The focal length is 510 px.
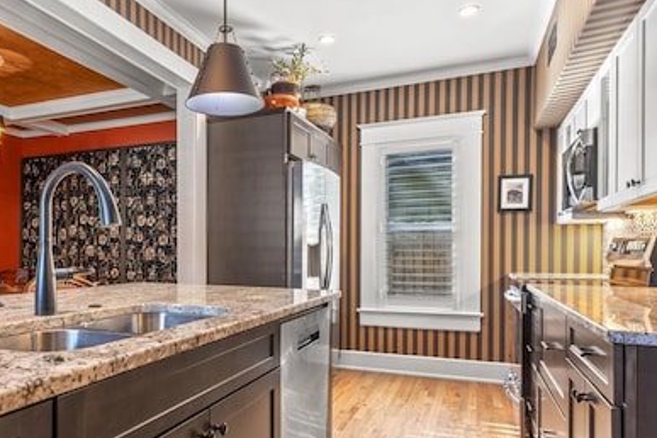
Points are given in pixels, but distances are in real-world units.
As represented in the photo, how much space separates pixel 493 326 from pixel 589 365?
3.15m

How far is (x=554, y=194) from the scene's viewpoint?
4.66 m

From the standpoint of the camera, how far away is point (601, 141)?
2.98 m

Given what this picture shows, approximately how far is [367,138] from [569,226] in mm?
1885

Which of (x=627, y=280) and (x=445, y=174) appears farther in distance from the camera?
(x=445, y=174)

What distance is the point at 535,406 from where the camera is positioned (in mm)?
2824

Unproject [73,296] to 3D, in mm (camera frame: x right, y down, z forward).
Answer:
(-1034, 313, 1946)

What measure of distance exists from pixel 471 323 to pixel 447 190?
1206 millimetres

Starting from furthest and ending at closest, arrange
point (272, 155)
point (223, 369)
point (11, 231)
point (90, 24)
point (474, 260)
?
point (11, 231)
point (474, 260)
point (272, 155)
point (90, 24)
point (223, 369)

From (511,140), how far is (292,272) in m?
2.33

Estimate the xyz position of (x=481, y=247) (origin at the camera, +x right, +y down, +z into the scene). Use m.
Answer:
(1.32, 0.26, 4.80)

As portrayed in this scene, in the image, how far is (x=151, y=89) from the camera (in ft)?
13.4

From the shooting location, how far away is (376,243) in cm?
502

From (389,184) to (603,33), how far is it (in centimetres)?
249

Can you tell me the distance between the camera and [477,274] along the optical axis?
4.78 metres

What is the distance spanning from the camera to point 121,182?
5751mm

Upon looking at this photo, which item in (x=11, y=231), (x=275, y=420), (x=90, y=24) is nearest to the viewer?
(x=275, y=420)

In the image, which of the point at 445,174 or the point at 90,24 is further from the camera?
the point at 445,174

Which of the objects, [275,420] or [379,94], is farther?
[379,94]

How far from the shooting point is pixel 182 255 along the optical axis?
3908 mm

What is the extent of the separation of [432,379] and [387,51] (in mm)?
2839

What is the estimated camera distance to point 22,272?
487cm

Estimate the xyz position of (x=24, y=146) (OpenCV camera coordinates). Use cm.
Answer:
(-386, -92, 611)
